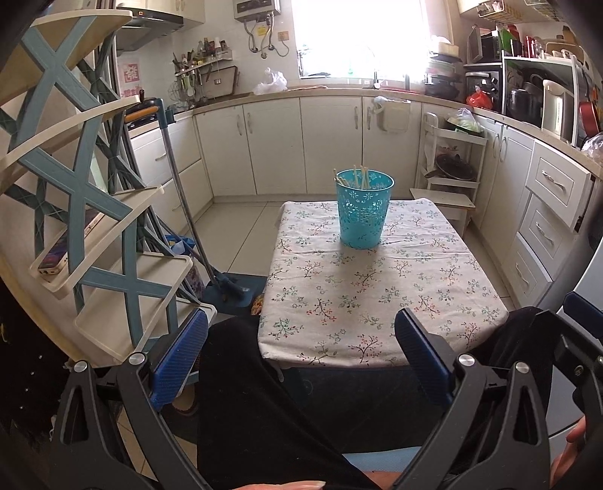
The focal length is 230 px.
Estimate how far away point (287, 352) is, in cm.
34.4
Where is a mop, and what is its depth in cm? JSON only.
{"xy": [188, 210], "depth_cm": 63.5}
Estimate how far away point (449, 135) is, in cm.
93.4
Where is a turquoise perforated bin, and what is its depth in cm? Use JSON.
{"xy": [363, 209], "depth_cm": 47.5}
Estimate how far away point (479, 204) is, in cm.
110.3
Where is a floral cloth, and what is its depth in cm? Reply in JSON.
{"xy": [377, 293], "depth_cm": 43.5}
